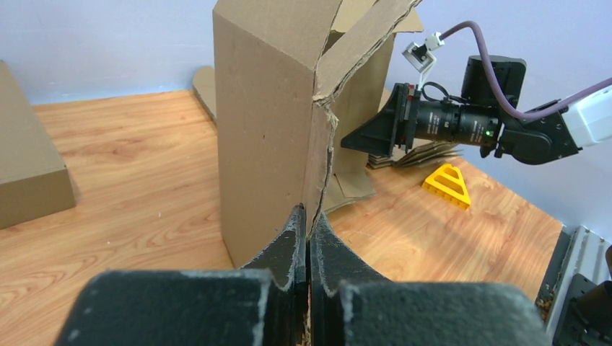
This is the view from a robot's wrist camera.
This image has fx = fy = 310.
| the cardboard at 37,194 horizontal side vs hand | left |
